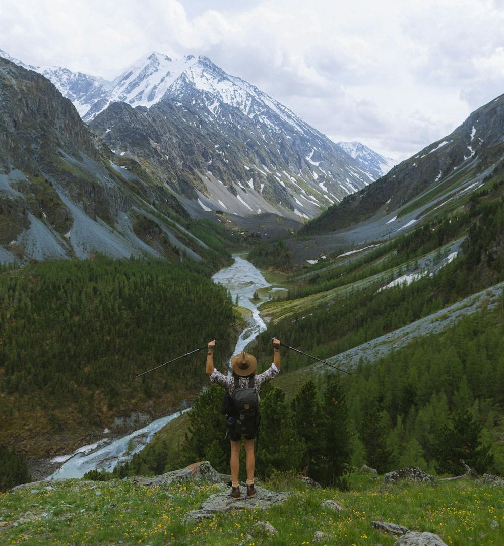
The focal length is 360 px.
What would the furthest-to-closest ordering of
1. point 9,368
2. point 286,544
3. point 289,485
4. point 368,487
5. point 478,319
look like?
point 9,368, point 478,319, point 368,487, point 289,485, point 286,544

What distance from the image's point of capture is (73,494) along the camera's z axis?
16.9 meters

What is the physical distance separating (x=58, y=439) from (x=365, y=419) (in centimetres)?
5156

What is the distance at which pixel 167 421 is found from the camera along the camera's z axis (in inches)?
2665

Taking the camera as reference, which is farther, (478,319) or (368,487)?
(478,319)

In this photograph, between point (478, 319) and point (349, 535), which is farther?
point (478, 319)

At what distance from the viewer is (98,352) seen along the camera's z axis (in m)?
73.2

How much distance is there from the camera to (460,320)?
5259 cm

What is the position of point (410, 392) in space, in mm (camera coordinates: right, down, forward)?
(18529, 14008, 41906)

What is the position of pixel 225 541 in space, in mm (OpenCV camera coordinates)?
(-694, 6918, 9203)

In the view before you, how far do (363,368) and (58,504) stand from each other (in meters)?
45.8

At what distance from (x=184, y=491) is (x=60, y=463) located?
51970mm

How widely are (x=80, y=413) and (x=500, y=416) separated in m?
62.7

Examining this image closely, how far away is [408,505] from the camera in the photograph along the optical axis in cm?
1241

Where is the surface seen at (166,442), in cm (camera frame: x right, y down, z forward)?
(-1286, 2534, 5347)

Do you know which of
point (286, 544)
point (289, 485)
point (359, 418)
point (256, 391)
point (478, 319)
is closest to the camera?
point (286, 544)

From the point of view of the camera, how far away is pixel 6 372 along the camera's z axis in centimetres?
6406

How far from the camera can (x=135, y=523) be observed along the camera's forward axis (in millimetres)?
11938

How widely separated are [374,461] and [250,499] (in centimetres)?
2298

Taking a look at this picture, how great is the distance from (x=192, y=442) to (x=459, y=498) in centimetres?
2407

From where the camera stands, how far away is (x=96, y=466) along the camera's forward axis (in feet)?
176

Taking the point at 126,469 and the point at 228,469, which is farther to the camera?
the point at 126,469

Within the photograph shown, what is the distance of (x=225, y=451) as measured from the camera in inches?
1134
